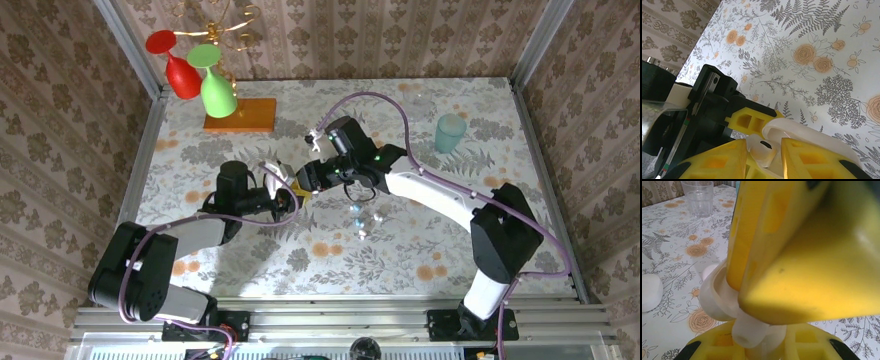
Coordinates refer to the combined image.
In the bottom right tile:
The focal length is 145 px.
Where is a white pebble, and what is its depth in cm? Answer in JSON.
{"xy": [649, 291], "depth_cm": 20.8}
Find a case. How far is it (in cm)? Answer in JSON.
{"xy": [714, 296], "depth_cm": 5.1}
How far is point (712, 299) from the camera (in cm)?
5.1
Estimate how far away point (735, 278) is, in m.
0.063
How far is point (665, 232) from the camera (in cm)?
36.0
